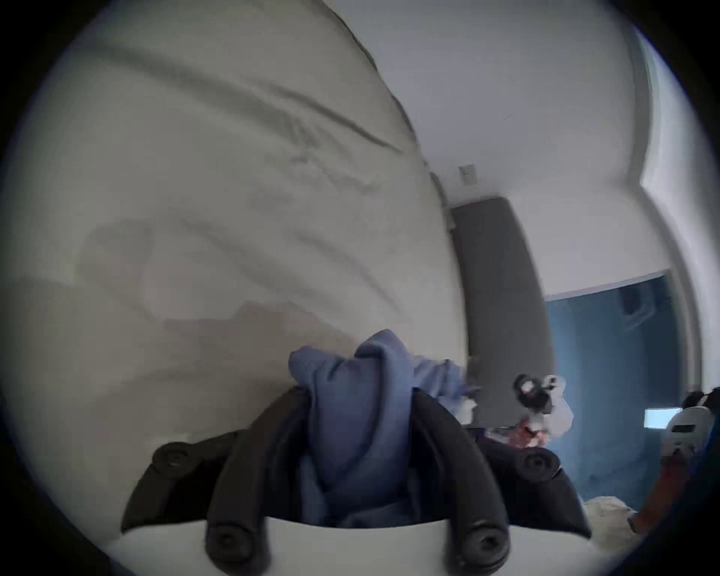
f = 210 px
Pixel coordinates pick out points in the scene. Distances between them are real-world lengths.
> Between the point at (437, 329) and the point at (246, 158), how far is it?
Approximately 544mm.
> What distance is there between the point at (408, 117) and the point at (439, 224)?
Approximately 677mm.
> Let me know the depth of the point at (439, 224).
Approximately 954mm.
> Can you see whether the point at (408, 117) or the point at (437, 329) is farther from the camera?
The point at (408, 117).
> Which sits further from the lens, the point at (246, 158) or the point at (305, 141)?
The point at (305, 141).
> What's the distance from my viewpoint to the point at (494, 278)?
Approximately 1102mm.
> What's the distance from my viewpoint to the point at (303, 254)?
Approximately 168mm.
